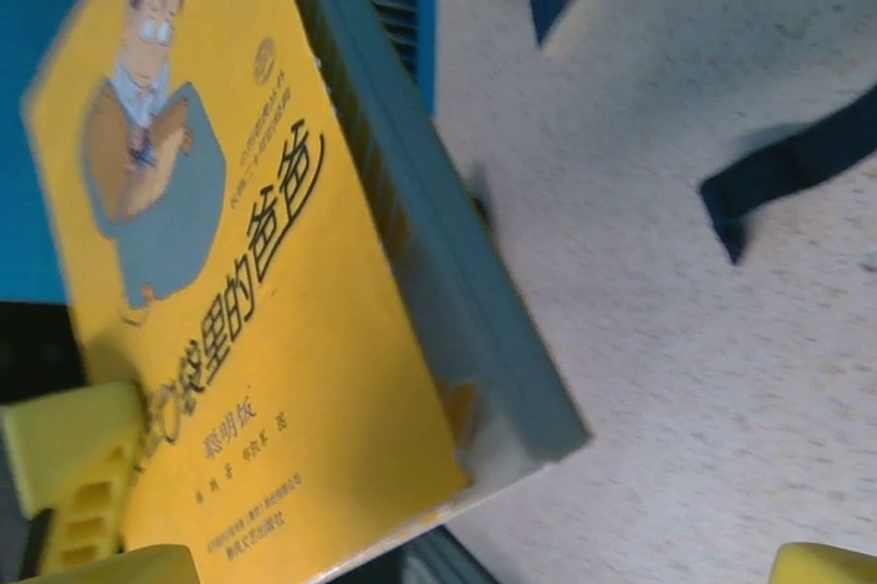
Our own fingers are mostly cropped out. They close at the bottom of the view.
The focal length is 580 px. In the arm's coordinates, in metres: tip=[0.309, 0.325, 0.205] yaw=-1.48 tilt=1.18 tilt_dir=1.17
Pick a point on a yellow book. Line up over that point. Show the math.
Yellow book: at (221, 324)
Going straight down, the gripper lands: right of the image
Offset right in the image ≈ -0.072 m
Offset up in the image ≈ 0.043 m
Image right, in the arm's axes = (cos(yaw), sin(yaw)) = (cos(-1.48), sin(-1.48)) = (0.091, -0.996)
Image up, in the arm's axes = (-sin(yaw), cos(yaw)) = (0.996, 0.091)
Move = offset right × image right + offset up × image up = -0.072 × (0.091, -0.996) + 0.043 × (0.996, 0.091) = (0.036, 0.076) m
Target = tip + move = (0.309, 0.325) + (0.036, 0.076) = (0.345, 0.401) m
Distance to move = √(0.036² + 0.076²) = 0.084 m
Already lined up (within 0.02 m)? 0.084 ≥ 0.02, so no
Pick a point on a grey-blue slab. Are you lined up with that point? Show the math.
Grey-blue slab: at (471, 309)
Going straight down, the gripper lands: right of the image
Offset right in the image ≈ -0.006 m
Offset up in the image ≈ 0.043 m
Image right, in the arm's axes = (cos(yaw), sin(yaw)) = (cos(-1.48), sin(-1.48)) = (0.091, -0.996)
Image up, in the arm's axes = (-sin(yaw), cos(yaw)) = (0.996, 0.091)
Move = offset right × image right + offset up × image up = -0.006 × (0.091, -0.996) + 0.043 × (0.996, 0.091) = (0.042, 0.010) m
Target = tip + move = (0.309, 0.325) + (0.042, 0.010) = (0.351, 0.335) m
Distance to move = √(0.042² + 0.010²) = 0.043 m
Lined up (within 0.02 m)? 0.043 ≥ 0.02, so no
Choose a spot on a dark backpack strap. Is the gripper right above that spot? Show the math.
Dark backpack strap: at (817, 155)
Going straight down, the gripper lands: right of the image
Offset right in the image ≈ -0.068 m
Offset up in the image ≈ 0.115 m
Image right, in the arm's axes = (cos(yaw), sin(yaw)) = (cos(-1.48), sin(-1.48)) = (0.091, -0.996)
Image up, in the arm's axes = (-sin(yaw), cos(yaw)) = (0.996, 0.091)
Move = offset right × image right + offset up × image up = -0.068 × (0.091, -0.996) + 0.115 × (0.996, 0.091) = (0.108, 0.078) m
Target = tip + move = (0.309, 0.325) + (0.108, 0.078) = (0.417, 0.403) m
Distance to move = √(0.108² + 0.078²) = 0.133 m
Lined up (within 0.02 m)? 0.133 ≥ 0.02, so no
